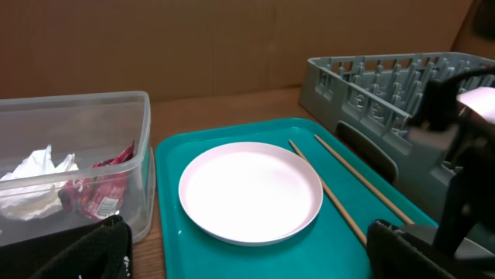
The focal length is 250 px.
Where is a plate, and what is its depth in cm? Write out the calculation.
Location: (251, 192)
Edges: (179, 193), (322, 193)
Size in the image = 322 − 179 = 143 px
Physical size ≈ 18.4 cm
Distance from the camera = focal length × physical size / size in the image = 250 × 18.4 / 143 = 32.2 cm
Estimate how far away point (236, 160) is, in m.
0.390
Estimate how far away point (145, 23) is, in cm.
50.1
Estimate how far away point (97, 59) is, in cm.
50.8
